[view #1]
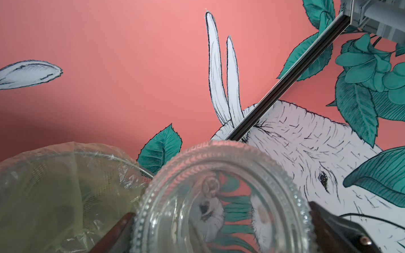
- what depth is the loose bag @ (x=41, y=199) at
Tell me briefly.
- 258 mm, roughly.
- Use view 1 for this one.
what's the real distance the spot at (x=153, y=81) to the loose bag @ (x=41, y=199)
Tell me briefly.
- Somewhere around 300 mm.
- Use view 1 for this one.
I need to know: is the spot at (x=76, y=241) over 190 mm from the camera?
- Yes.
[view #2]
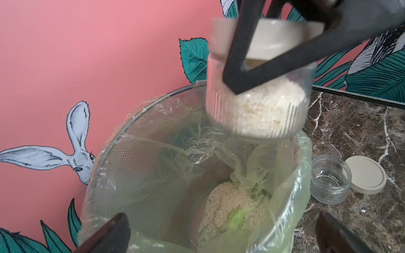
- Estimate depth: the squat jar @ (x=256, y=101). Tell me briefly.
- Its depth is about 117 mm.
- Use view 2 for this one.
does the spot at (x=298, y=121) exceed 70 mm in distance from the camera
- Yes.
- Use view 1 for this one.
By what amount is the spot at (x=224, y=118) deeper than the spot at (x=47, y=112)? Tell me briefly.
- 313 mm.
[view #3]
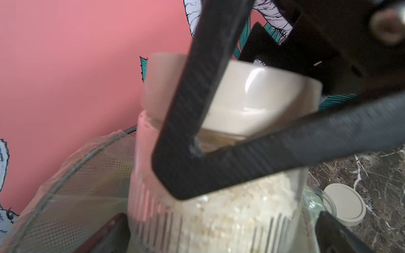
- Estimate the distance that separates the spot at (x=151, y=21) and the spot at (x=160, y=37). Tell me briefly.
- Roughly 44 mm in a straight line.
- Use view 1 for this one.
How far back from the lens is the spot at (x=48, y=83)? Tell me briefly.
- Close to 374 mm.
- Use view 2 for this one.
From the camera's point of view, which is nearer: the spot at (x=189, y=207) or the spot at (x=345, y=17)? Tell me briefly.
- The spot at (x=345, y=17) is nearer.
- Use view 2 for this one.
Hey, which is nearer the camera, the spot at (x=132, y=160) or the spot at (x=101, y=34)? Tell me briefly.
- The closer one is the spot at (x=132, y=160).
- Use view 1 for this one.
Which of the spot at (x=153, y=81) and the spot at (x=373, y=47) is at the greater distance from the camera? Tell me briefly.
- I think the spot at (x=373, y=47).
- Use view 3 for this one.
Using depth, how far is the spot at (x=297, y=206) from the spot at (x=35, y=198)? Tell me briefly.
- 259 mm
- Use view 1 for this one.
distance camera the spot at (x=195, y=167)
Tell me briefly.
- Close to 89 mm.
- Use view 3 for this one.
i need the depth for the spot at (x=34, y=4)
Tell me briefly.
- I'd estimate 328 mm.
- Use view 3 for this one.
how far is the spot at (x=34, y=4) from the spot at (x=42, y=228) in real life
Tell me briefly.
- The distance is about 325 mm.
